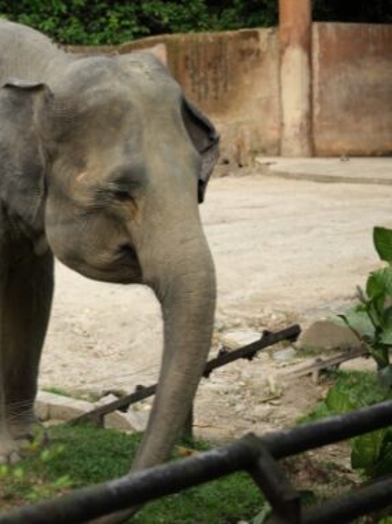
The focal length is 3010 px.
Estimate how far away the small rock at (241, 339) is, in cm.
1835.9
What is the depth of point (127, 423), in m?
14.930
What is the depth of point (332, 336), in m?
17.625
